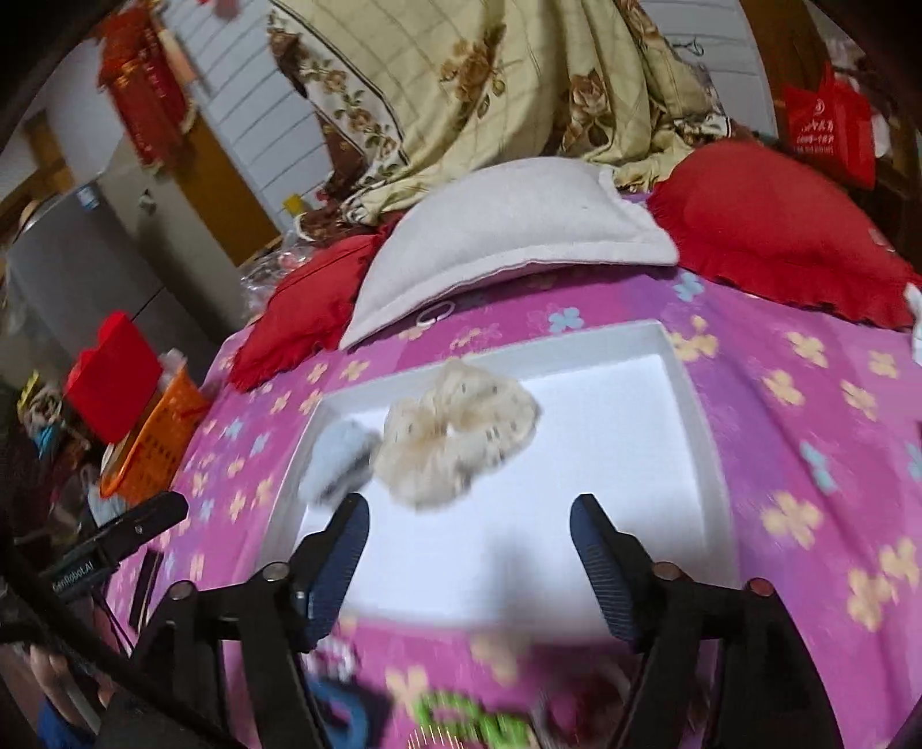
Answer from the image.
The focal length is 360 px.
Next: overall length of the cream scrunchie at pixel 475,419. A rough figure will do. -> 12 centimetres
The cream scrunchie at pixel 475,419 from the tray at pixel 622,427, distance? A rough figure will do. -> 11 centimetres
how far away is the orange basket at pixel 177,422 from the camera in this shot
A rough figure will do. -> 51 centimetres
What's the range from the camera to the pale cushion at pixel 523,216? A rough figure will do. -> 34 centimetres
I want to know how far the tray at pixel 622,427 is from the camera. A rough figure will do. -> 23 centimetres
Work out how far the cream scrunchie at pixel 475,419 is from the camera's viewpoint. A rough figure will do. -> 25 centimetres
